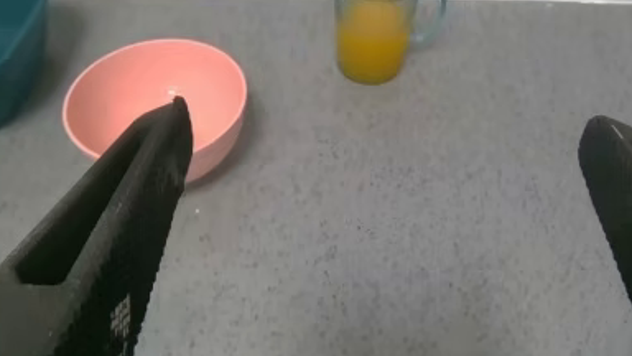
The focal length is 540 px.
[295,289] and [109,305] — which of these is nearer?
[109,305]

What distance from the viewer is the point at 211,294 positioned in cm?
41.4

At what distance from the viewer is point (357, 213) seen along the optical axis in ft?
1.50

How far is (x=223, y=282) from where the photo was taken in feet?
1.38

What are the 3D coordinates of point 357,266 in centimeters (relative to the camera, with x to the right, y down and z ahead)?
(3.4, 6.9, 42.7)

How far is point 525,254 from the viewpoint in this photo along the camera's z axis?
1.415 ft

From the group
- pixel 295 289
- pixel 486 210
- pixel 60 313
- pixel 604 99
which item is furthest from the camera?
pixel 604 99

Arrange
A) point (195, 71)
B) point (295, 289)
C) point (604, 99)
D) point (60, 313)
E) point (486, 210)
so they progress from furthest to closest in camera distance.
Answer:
point (604, 99) → point (195, 71) → point (486, 210) → point (295, 289) → point (60, 313)

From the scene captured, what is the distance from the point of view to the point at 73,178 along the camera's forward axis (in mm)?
484

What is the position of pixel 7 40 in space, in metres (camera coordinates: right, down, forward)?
(-0.336, -0.150, 0.588)

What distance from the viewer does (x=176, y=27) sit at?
623 millimetres

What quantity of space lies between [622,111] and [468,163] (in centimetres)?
18.9

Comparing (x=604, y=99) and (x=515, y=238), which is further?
(x=604, y=99)

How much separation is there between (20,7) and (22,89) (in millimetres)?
117

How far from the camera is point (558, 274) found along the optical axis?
0.42 metres

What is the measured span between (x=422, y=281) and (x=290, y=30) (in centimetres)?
34.1

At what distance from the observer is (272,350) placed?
38.6 centimetres

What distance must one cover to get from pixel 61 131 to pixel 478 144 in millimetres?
400

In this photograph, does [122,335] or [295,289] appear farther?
[295,289]

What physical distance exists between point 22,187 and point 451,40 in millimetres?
466

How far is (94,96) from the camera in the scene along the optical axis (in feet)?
1.55

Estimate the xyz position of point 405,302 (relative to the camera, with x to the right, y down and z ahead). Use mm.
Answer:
(68, 94, 407)
